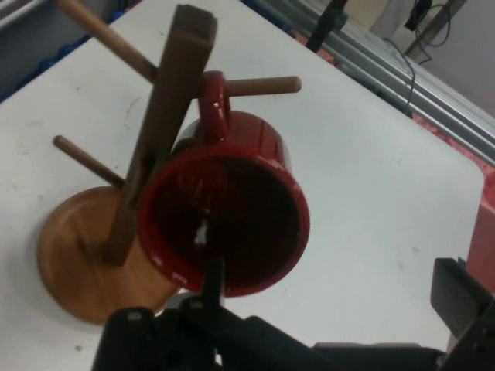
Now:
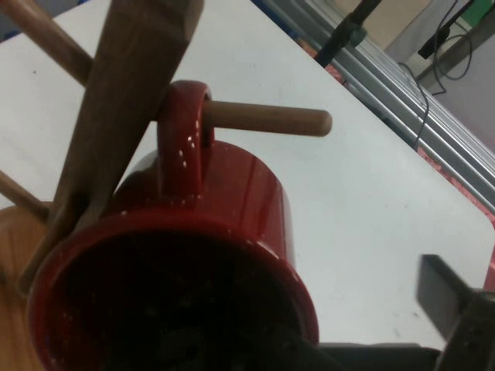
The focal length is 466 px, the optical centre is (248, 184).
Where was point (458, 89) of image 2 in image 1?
[442, 54]
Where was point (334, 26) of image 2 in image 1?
[319, 14]
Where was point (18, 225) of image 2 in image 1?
[88, 206]
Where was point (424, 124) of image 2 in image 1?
[412, 89]
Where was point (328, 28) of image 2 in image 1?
[314, 17]
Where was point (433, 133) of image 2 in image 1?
[421, 96]
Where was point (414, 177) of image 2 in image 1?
[404, 137]
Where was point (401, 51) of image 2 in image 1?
[385, 27]
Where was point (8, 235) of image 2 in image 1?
[82, 214]
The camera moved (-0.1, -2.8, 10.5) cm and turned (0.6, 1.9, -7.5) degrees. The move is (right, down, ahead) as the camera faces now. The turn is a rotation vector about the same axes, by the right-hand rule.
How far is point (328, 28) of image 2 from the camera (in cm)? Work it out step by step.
In image 1: (314, 17)
Lens distortion: small
Corrected for the turn = (314, 17) rotated by (-0.6, -1.9, 7.5) degrees = (319, 32)
Shift in x = 319 - 328 = -9 px, too small to triangulate
Estimated depth ≈ 92.6 cm
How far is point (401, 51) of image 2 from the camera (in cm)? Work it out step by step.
In image 1: (385, 27)
Lens distortion: small
Corrected for the turn = (385, 27) rotated by (-0.6, -1.9, 7.5) degrees = (387, 52)
Shift in x = 387 - 401 = -14 px
Pixels from centre = 387 - 248 = 139 px
Depth = (focal length × move right - pixels from centre × move ahead) / shift = (466 × (-0.1) - 139 × 10.5) / (-14) = (-46.6 - 1459.5) / (-14) = -1506.1 / (-14) = 107.6 cm
